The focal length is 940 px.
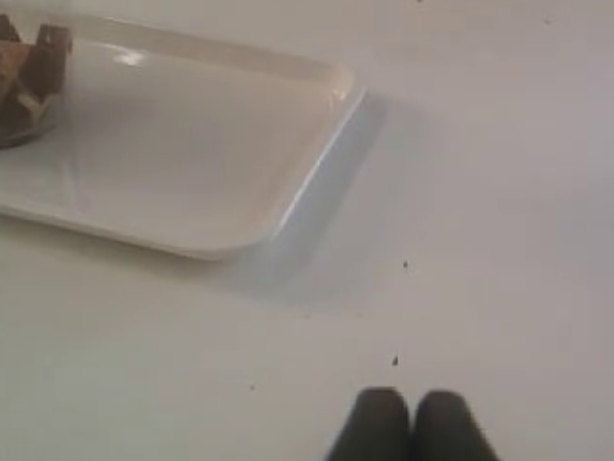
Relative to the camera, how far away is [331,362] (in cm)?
33.4

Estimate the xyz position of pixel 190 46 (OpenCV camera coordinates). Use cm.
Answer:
(-6.3, -10.0, 52.2)

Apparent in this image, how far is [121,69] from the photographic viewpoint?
0.514 meters

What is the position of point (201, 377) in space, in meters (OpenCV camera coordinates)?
(-0.036, 0.050, 0.328)

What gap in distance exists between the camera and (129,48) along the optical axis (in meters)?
0.533

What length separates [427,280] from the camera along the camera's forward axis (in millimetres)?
372

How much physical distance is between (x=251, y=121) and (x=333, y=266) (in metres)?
0.122

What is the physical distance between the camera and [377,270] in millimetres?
377

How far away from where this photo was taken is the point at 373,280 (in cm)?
37.1

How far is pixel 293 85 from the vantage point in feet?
1.648

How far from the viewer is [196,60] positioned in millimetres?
521

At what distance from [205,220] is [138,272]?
0.042 m

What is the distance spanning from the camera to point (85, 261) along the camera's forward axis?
14.99 inches

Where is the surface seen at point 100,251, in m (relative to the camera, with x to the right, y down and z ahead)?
(-0.081, 0.008, 0.385)

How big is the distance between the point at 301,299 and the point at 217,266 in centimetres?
3.9

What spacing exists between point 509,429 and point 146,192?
197 mm
